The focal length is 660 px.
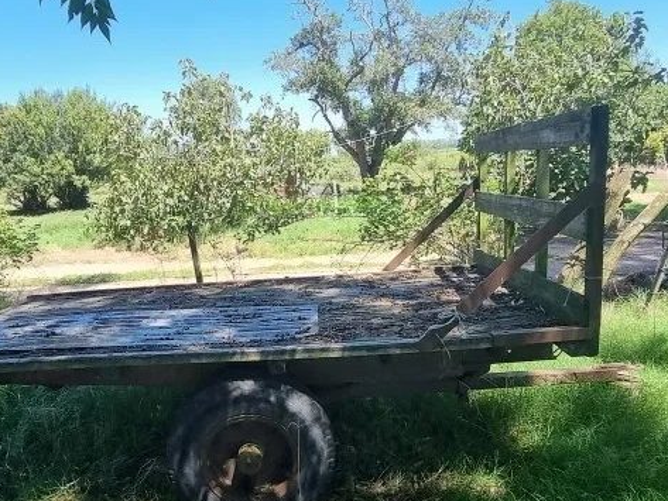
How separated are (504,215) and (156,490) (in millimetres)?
2615

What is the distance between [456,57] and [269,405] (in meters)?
32.6

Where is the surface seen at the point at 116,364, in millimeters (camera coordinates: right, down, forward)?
(-1017, 540, 2970)

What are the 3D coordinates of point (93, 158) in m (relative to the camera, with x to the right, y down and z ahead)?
(-3.04, -1.13, 8.21)

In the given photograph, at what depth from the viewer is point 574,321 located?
10.4 feet

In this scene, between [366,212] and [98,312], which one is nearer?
[98,312]

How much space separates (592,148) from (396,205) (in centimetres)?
546

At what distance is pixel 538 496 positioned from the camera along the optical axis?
3.21 m

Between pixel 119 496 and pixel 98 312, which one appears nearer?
pixel 119 496

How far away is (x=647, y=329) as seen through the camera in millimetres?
5549

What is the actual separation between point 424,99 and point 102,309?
1230 inches

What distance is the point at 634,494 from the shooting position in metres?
3.15

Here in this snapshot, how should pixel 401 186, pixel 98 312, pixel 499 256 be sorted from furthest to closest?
pixel 401 186 → pixel 499 256 → pixel 98 312

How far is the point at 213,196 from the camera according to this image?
769 centimetres

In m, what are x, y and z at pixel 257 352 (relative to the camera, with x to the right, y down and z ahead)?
(-0.36, 0.48, 2.97)

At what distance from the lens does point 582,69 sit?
9705 millimetres

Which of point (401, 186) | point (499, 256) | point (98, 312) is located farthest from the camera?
point (401, 186)

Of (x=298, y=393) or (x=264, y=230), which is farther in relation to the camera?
(x=264, y=230)

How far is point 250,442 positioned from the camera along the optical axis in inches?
123

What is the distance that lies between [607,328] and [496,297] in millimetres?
2057

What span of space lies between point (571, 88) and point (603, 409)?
6.46m

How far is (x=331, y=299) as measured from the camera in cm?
443

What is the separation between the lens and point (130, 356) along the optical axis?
2.94m
